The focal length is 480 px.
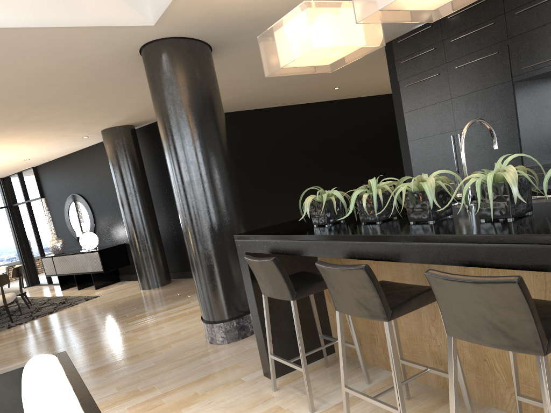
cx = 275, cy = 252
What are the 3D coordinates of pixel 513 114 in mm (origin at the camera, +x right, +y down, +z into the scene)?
(2315, -1335, 4619)

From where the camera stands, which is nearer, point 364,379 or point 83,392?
point 83,392

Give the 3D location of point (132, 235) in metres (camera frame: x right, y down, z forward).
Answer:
(-2.41, -0.28, 7.98)

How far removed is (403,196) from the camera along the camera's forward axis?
2.12 meters

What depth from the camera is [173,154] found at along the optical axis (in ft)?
13.8

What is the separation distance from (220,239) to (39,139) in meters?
4.76

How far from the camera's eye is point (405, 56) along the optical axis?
5.54 meters

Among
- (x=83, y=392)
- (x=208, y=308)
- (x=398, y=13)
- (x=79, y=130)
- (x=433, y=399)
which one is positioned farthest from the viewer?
(x=79, y=130)

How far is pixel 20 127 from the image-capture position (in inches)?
250

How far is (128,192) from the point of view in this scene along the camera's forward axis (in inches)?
309

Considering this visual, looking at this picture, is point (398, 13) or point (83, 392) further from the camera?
point (398, 13)

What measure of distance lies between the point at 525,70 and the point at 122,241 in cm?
741

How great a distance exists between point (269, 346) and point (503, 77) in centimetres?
355

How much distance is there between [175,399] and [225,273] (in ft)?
4.27

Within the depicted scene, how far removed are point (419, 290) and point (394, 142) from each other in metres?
8.90

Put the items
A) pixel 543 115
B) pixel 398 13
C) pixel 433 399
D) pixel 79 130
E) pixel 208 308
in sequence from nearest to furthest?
pixel 398 13
pixel 433 399
pixel 208 308
pixel 543 115
pixel 79 130

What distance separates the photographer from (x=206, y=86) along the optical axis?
14.0ft

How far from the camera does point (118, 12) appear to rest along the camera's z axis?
140 inches

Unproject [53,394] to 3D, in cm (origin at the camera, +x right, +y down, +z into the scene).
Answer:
(-79, 51, 170)

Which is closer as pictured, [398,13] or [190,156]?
[398,13]

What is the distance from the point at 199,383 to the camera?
3623 mm

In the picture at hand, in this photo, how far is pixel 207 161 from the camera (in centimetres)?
424

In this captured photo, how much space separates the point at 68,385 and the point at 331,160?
844 centimetres
